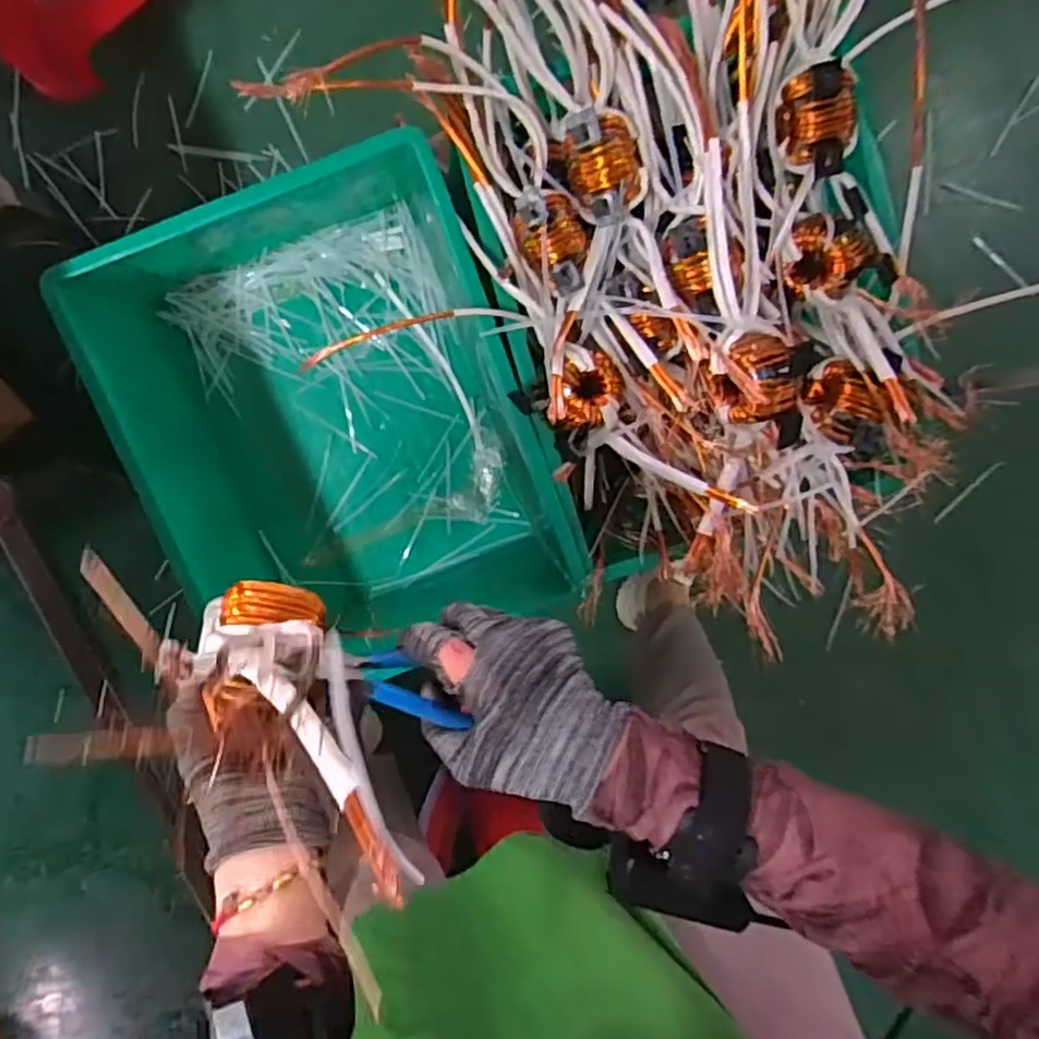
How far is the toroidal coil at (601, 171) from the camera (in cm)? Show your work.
Opposite edges: (602, 112), (601, 218)
Physical span ≈ 10.2 cm
Span in pixels = √((602 − 601)² + (218 − 112)²) = 106 px
Focal length ≈ 690 px
Depth = focal length × physical span / span in pixels = 690 × 10.2 / 106 = 66.4 cm
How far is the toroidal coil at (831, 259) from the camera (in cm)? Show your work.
Opposite edges: (786, 264), (874, 263)
Physical span ≈ 8.9 cm
Span in pixels = √((874 − 786)² + (264 − 263)²) = 88 px
Depth = focal length × physical span / span in pixels = 690 × 8.9 / 88 = 69.8 cm
